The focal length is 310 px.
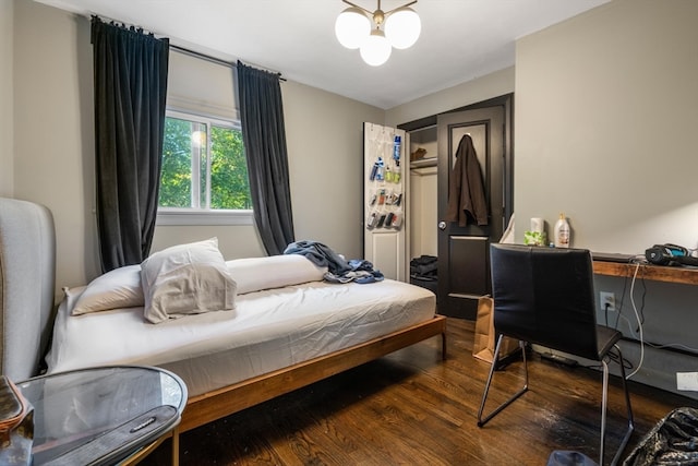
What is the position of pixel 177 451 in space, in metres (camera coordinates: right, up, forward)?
(-0.55, -0.70, 1.01)

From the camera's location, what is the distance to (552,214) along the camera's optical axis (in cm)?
242

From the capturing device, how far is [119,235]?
2.28 metres

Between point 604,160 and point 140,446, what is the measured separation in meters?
2.82

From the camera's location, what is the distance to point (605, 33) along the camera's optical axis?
2.12 meters

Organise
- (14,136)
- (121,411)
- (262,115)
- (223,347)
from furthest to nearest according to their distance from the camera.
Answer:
(262,115) → (14,136) → (223,347) → (121,411)

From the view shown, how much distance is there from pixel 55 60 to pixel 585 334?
3.51 meters

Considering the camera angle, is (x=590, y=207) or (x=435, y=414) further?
(x=590, y=207)

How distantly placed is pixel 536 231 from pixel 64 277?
346 cm

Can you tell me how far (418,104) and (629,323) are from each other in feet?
9.75

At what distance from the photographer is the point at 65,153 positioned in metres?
2.19

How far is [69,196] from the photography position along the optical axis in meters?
2.21

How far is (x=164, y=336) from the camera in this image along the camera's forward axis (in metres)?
1.35

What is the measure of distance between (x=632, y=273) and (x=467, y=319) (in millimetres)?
1715

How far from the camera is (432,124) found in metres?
3.75

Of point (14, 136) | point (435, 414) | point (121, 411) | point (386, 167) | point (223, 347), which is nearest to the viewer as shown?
point (121, 411)

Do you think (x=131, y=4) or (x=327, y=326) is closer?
(x=327, y=326)

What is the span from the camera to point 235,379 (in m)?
1.41

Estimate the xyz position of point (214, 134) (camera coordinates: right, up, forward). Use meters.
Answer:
(-1.26, 0.92, 2.93)

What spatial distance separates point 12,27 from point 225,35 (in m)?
1.28

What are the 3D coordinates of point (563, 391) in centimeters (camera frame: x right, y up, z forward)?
(132, -97, 193)

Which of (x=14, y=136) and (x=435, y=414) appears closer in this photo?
(x=435, y=414)

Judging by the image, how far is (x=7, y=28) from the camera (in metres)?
1.86
